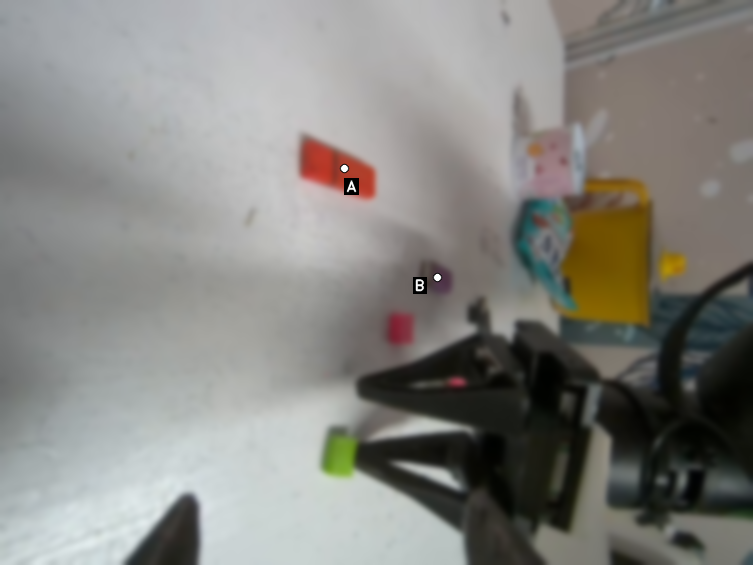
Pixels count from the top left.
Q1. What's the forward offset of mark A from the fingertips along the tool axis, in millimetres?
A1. 148 mm.

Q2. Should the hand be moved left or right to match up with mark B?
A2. Right.

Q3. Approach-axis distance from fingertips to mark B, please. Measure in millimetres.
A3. 206 mm.

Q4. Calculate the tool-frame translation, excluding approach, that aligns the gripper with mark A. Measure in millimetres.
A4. Right 7 mm, then up 40 mm.

